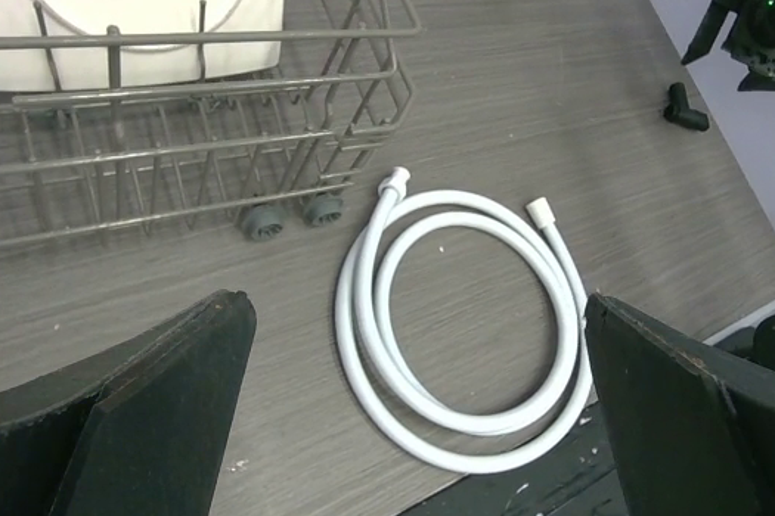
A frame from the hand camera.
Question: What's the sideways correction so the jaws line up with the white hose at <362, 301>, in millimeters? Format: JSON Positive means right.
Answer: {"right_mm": -50}

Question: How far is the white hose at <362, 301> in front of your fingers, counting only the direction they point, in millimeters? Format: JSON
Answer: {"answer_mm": 174}

